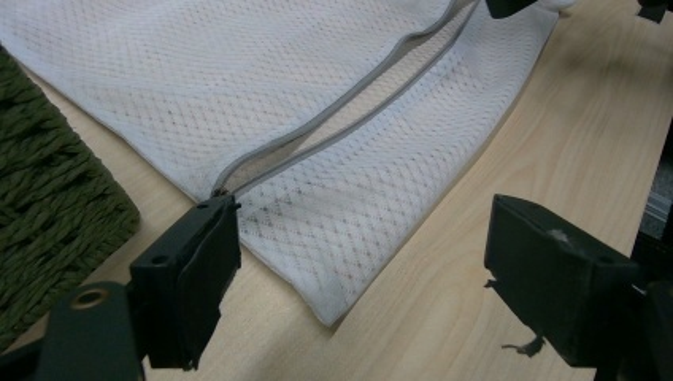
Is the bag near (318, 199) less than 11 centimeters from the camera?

no

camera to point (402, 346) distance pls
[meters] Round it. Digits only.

0.14

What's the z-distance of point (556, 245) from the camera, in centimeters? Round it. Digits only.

7

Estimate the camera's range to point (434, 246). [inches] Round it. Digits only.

7

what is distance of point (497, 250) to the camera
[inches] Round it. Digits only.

4

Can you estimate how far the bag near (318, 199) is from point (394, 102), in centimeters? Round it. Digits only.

10

